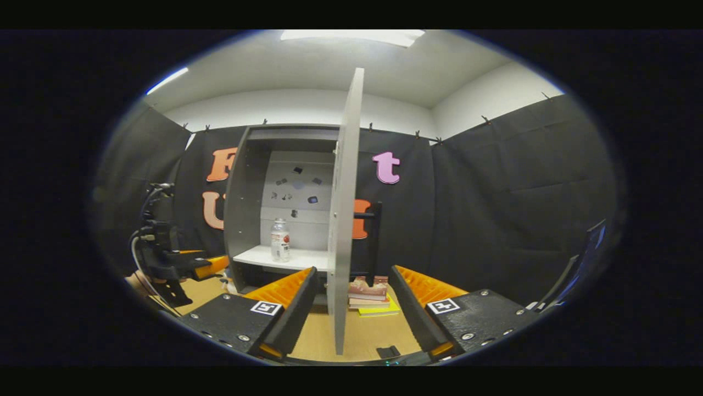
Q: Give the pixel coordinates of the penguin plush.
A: I don't see any penguin plush in this image.
Q: Find the door and give the pixel.
A: (343, 220)
Q: Give me the depth of the bottle. In millimeters, please.
A: Maybe 552 millimetres.
